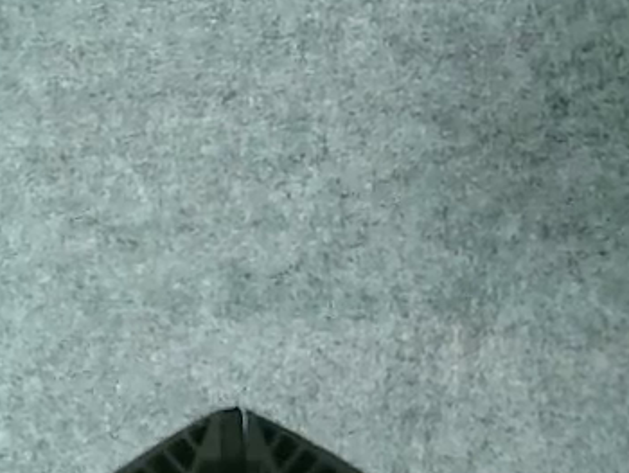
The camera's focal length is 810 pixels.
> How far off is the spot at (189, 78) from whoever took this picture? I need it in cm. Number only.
27.2
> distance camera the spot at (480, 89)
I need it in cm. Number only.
25.6
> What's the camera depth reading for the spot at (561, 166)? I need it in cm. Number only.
25.1
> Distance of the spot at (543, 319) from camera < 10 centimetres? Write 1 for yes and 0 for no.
0
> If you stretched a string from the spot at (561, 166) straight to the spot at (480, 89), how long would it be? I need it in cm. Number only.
3.4
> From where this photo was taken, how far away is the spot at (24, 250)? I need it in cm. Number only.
27.7
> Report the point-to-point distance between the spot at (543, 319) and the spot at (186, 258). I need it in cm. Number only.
11.5
